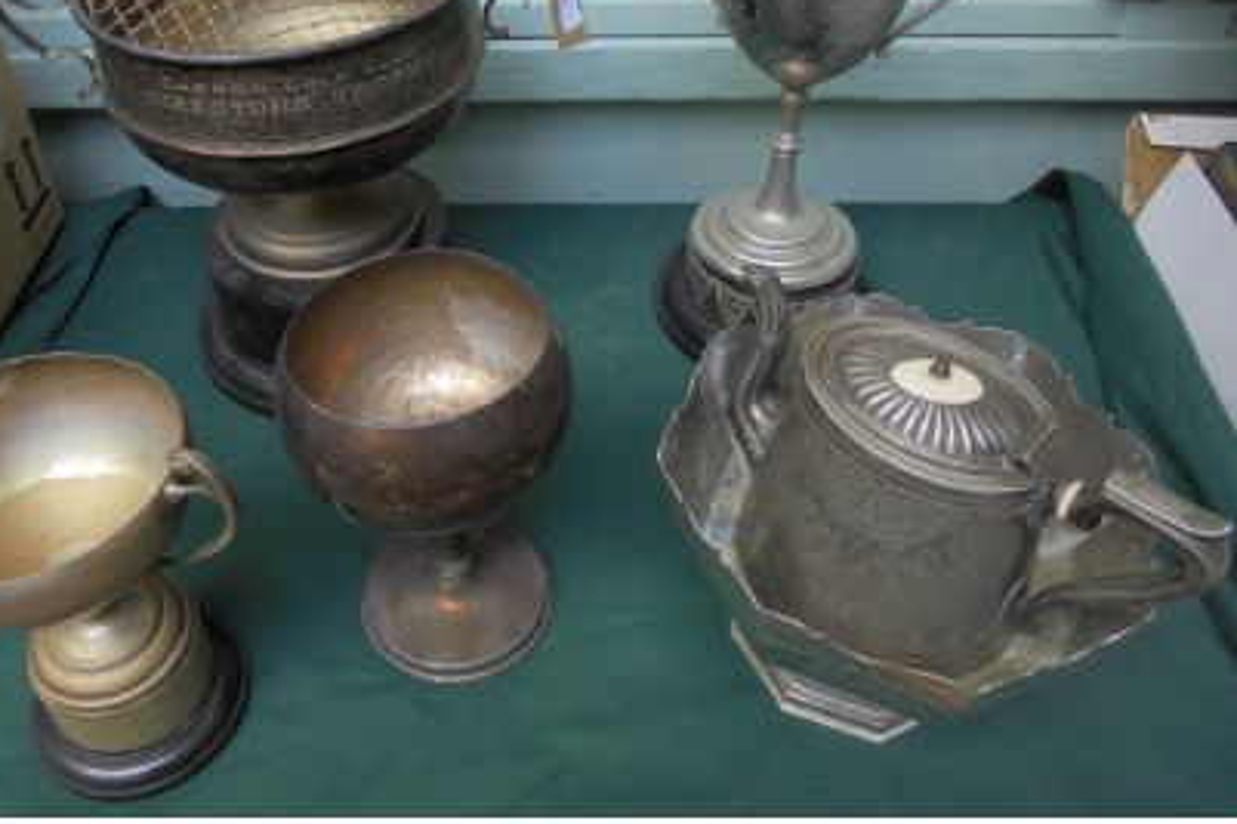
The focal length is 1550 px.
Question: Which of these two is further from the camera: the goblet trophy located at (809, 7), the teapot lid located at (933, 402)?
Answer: The goblet trophy

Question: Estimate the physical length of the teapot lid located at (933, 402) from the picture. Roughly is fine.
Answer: Around 108 mm

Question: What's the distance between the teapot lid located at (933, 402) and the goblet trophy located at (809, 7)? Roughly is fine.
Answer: Around 216 mm

